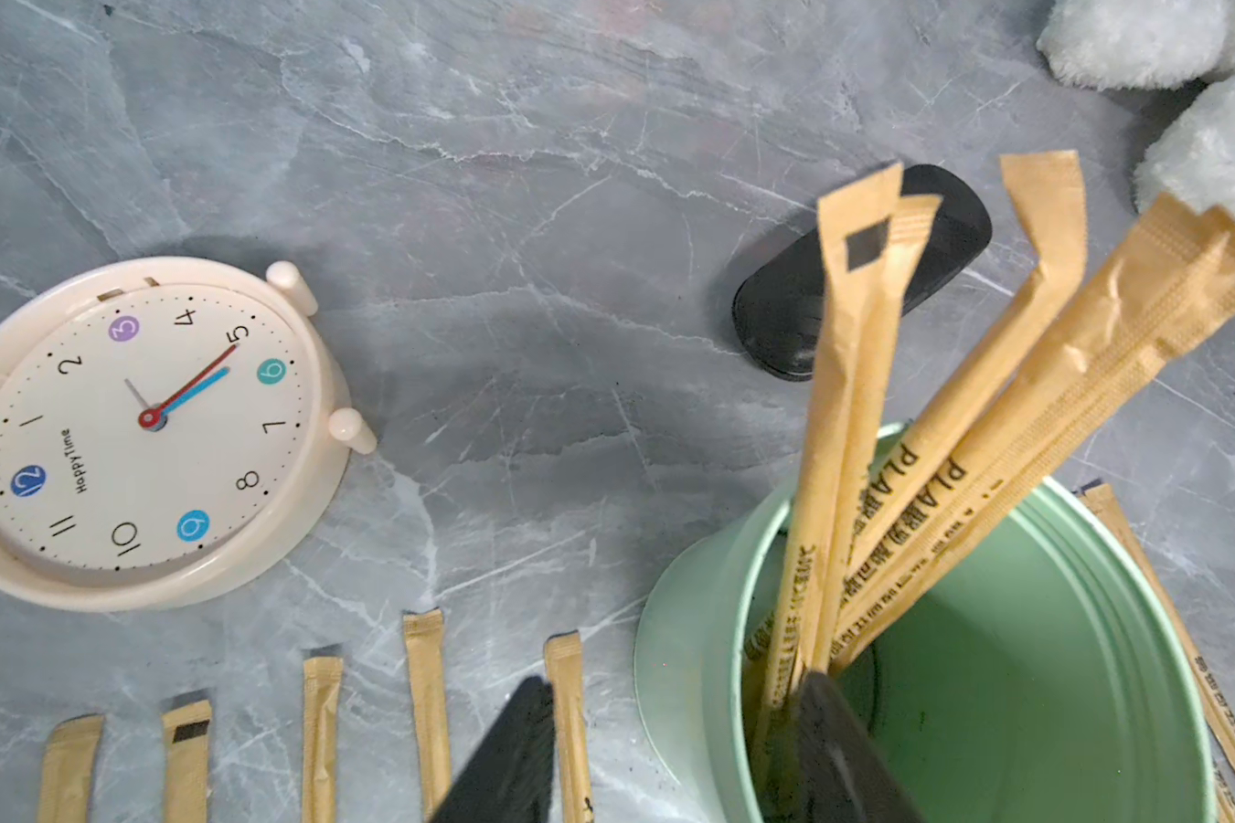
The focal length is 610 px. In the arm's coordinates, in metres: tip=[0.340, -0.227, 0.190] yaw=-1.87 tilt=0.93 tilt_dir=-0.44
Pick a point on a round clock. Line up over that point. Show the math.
Round clock: pixel (149, 427)
Going straight down, the gripper lands at: (606, 684)
Gap right in the picture ≈ -0.174 m
Gap up in the picture ≈ 0.081 m
Picture right, in the arm's axes = (cos(yaw), sin(yaw)) = (cos(-1.87), sin(-1.87)) = (-0.295, -0.956)
Picture up, in the arm's axes = (-sin(yaw), cos(yaw)) = (0.956, -0.295)
Move = gap right × picture right + gap up × picture up = -0.174 × (-0.295, -0.956) + 0.081 × (0.956, -0.295) = (0.129, 0.142) m
Target = tip + move = (0.340, -0.227) + (0.129, 0.142) = (0.469, -0.085) m
Distance to move = √(0.129² + 0.142²) = 0.192 m
Lined up already (within 0.02 m)? 0.192 ≥ 0.02, so no
